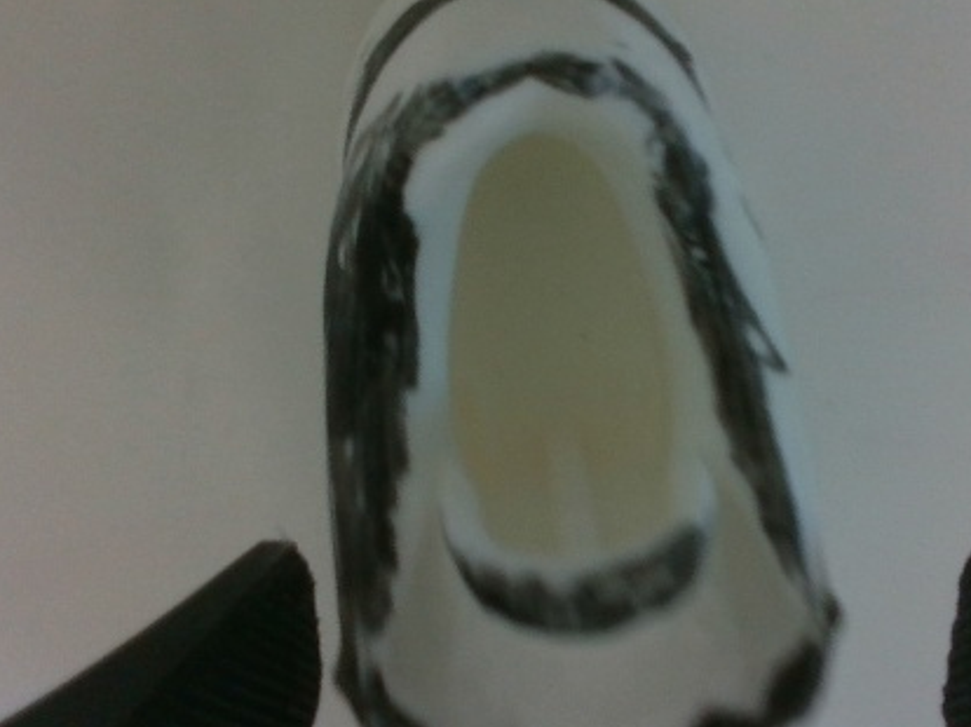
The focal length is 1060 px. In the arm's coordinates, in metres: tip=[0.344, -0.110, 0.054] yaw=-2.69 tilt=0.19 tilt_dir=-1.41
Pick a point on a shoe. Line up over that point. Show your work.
Shoe: at (568, 364)
Spot straight below the gripper: (628, 631)
Offset right in the picture ≈ -0.005 m
Offset up in the picture ≈ 0.022 m
Picture right, in the arm's axes = (cos(yaw), sin(yaw)) = (cos(-2.69), sin(-2.69)) = (-0.900, -0.436)
Picture up, in the arm's axes = (-sin(yaw), cos(yaw)) = (0.436, -0.900)
Move = offset right × picture right + offset up × picture up = -0.005 × (-0.900, -0.436) + 0.022 × (0.436, -0.900) = (0.014, -0.018) m
Goal = tip + move = (0.344, -0.110) + (0.014, -0.018) = (0.358, -0.128) m
Distance to move = √(0.014² + (-0.018)²) = 0.023 m
Lined up before the move (within 0.02 m)? 0.023 ≥ 0.02, so no
